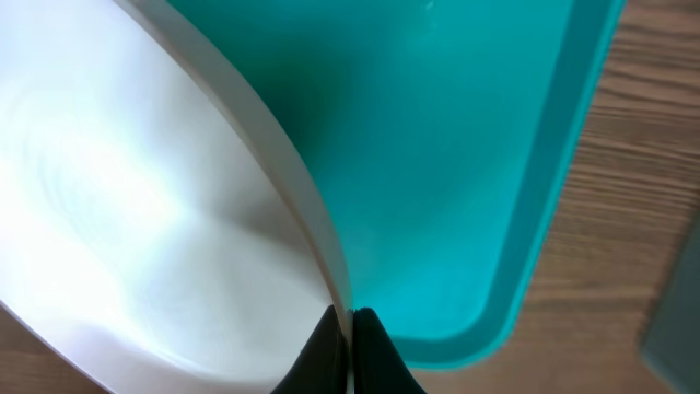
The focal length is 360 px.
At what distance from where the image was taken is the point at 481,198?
219mm

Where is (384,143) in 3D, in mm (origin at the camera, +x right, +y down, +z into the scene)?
(19, -32, 209)

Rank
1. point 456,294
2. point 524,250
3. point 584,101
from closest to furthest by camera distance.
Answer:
point 584,101 < point 524,250 < point 456,294

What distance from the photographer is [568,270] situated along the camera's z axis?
238 mm

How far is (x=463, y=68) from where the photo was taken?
0.193m

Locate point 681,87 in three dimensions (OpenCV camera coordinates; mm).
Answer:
(182, -61, 194)

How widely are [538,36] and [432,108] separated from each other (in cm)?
6.5

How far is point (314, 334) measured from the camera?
0.075 metres

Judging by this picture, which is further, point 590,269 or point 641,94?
point 590,269

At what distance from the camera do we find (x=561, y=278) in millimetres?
240

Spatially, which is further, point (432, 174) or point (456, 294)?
point (456, 294)

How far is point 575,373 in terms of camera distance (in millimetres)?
269

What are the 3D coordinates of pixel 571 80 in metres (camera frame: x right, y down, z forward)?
(0.116, -0.062, 0.185)

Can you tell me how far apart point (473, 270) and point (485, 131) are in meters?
0.093

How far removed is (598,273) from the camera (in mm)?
237

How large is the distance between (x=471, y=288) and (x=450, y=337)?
4.4 centimetres

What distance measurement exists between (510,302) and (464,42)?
0.538 ft

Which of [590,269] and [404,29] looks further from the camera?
[590,269]

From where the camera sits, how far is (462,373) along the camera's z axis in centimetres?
27.3

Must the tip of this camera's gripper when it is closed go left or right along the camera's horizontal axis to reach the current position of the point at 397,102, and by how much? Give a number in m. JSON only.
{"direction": "right", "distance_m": 0.027}

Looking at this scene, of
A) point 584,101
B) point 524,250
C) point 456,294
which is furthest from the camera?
point 456,294

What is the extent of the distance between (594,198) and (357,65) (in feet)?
0.546

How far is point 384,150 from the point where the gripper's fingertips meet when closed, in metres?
0.133

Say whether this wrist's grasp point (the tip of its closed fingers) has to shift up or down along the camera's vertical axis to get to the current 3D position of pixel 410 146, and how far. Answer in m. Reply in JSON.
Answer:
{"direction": "up", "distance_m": 0.065}

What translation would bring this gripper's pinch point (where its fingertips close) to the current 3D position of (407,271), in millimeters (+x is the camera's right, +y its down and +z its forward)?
(39, 16, 145)

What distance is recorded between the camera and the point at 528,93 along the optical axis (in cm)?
19.6
